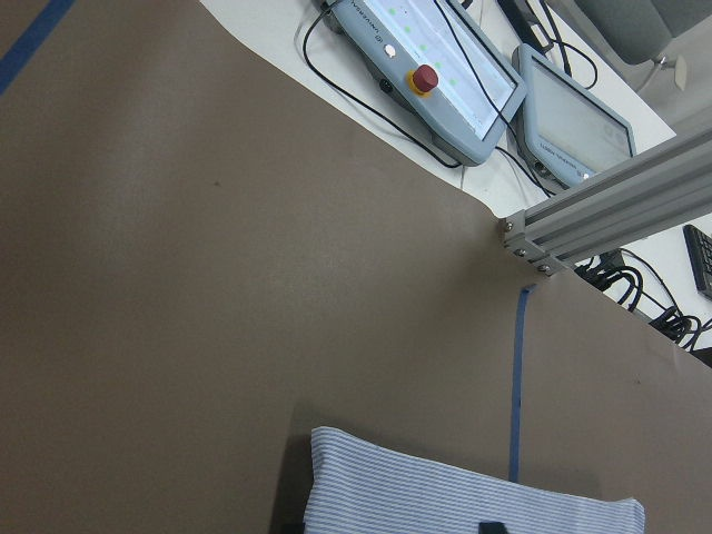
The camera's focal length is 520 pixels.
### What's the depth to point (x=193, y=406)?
About 26.6 cm.

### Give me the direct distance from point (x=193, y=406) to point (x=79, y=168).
About 13.9 cm apart.

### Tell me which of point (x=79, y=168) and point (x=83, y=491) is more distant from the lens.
That would be point (x=79, y=168).

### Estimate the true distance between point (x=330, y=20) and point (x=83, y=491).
About 53.0 cm, straight-line.

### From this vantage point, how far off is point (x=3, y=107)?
It's 26.0 cm away.

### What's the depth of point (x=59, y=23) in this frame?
I'd say 29.2 cm.

